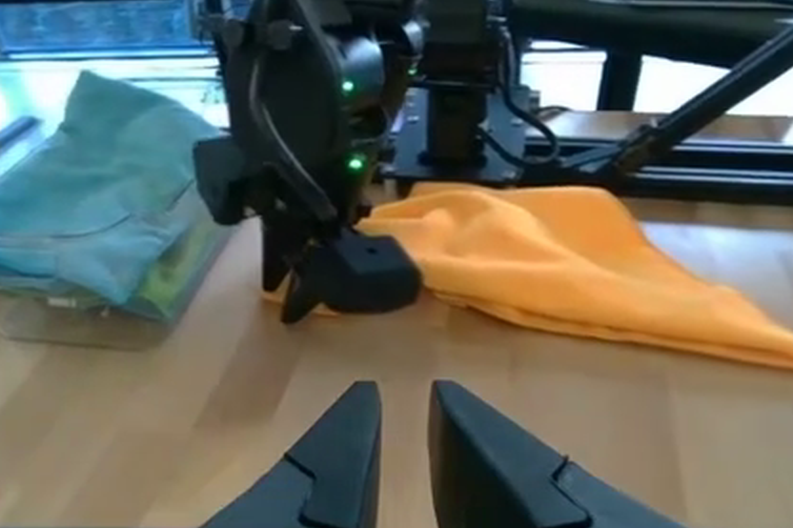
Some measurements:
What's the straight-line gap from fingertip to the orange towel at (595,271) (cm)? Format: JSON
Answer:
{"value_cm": 36.2}
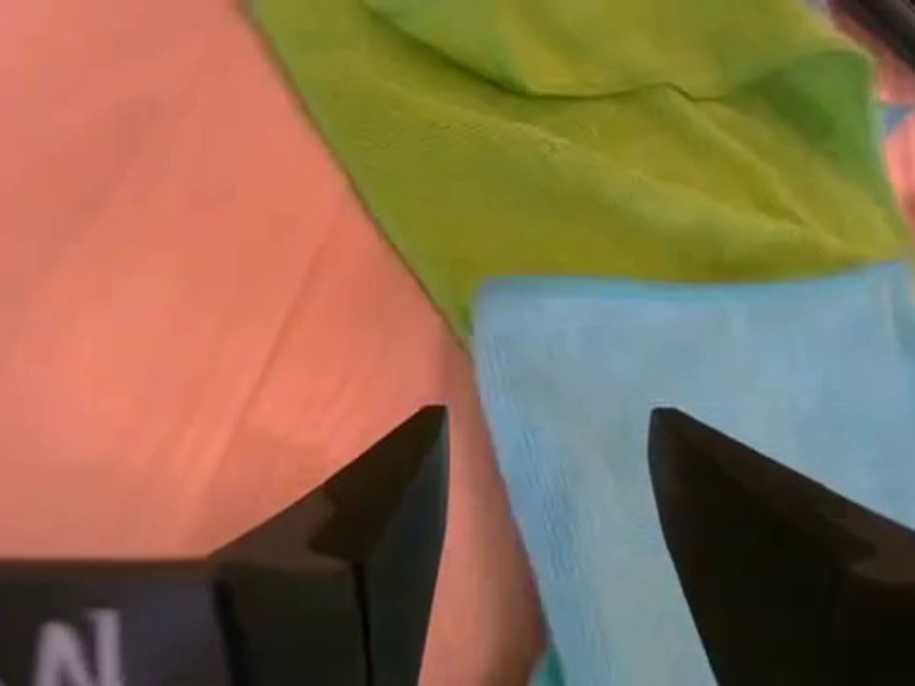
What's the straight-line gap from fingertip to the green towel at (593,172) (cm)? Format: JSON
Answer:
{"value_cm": 12.8}
